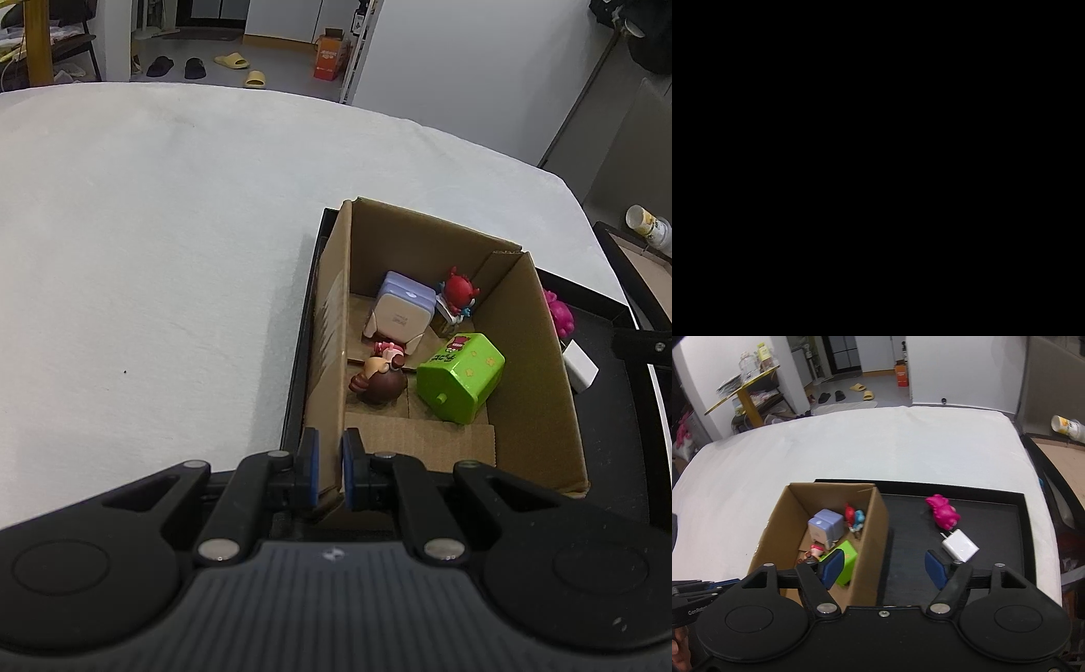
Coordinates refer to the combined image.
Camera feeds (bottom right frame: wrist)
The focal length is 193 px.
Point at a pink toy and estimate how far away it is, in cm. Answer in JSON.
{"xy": [943, 511], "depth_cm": 28.9}
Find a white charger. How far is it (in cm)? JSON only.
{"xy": [960, 545], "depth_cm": 26.9}
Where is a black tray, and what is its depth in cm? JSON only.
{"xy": [994, 532], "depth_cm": 28.9}
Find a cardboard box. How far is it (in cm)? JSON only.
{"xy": [875, 542], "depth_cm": 24.4}
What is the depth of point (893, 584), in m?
0.27
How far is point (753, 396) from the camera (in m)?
1.22
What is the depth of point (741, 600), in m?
0.05
